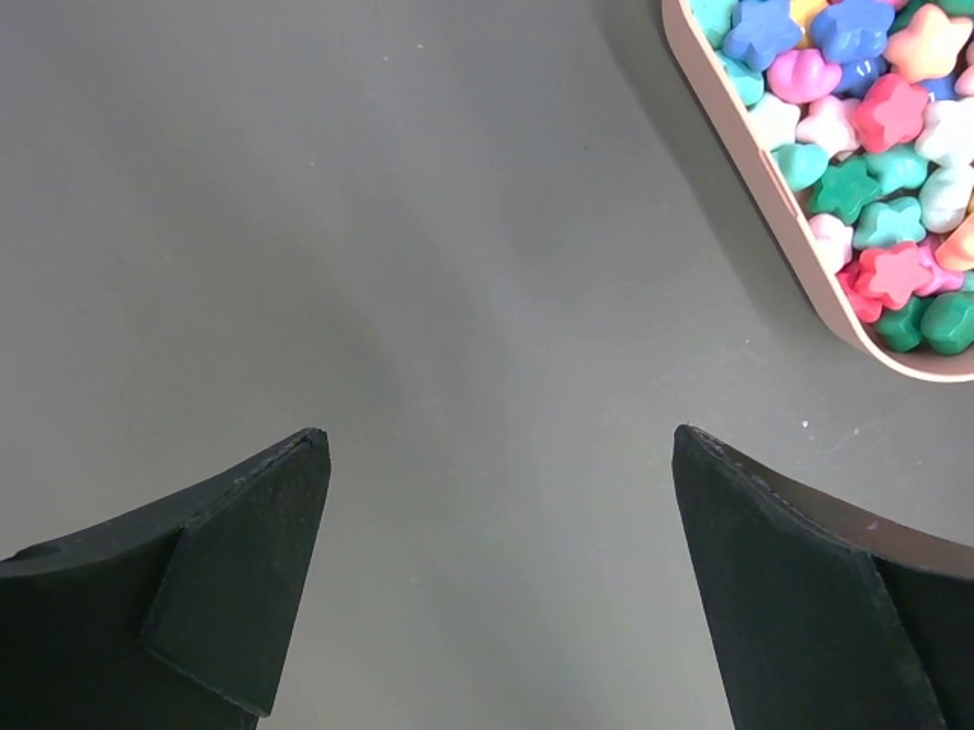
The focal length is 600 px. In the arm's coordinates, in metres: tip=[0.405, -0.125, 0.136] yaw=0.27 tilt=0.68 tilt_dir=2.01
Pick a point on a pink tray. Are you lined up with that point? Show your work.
Pink tray: pixel (702, 67)
Going straight down, the gripper lands at: (536, 357)
Offset right in the image ≈ 0.057 m
Offset up in the image ≈ 0.107 m
Image right, in the arm's axes = (cos(yaw), sin(yaw)) = (cos(0.27), sin(0.27)) = (0.964, 0.267)
Image up, in the arm's axes = (-sin(yaw), cos(yaw)) = (-0.267, 0.964)
Move = offset right * image right + offset up * image up = 0.057 * (0.964, 0.267) + 0.107 * (-0.267, 0.964) = (0.026, 0.118) m
Target = tip + move = (0.405, -0.125) + (0.026, 0.118) = (0.431, -0.007) m
Length of the move = sqrt(0.026^2 + 0.118^2) = 0.121 m
Lined up (within 0.02 m)? 0.121 >= 0.02, so no
